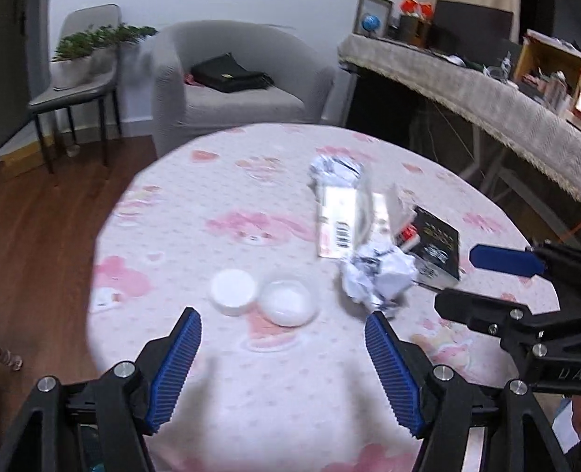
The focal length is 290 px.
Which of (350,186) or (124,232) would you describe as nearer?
(124,232)

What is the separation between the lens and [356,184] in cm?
25.9

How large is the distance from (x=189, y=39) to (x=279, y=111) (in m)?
0.61

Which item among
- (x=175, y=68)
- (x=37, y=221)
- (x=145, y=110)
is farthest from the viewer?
(x=145, y=110)

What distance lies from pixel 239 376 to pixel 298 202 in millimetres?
170

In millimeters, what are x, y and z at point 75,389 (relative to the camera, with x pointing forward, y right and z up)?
(62, -68, -49)

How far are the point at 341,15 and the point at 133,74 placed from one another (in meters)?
1.23

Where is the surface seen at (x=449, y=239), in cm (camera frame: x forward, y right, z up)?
(22.3, 13.9, -0.3)

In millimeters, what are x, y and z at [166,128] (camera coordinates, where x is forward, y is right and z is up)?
(914, -441, 388)

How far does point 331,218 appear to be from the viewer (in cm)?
24.1

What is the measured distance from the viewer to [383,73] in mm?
1193

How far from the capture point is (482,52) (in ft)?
3.21

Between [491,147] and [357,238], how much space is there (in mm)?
1166

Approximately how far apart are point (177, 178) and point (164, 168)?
2.6cm

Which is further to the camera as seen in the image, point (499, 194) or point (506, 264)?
point (499, 194)

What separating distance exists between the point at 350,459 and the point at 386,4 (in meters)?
2.00

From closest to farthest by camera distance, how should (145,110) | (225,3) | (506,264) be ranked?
1. (506,264)
2. (225,3)
3. (145,110)

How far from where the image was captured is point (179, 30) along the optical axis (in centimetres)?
99.7

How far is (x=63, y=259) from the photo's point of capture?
752 mm

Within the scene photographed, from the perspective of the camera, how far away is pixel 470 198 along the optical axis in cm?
35.0

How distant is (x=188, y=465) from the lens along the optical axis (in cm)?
9.7

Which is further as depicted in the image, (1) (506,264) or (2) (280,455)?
(1) (506,264)

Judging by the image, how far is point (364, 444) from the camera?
11.8 centimetres
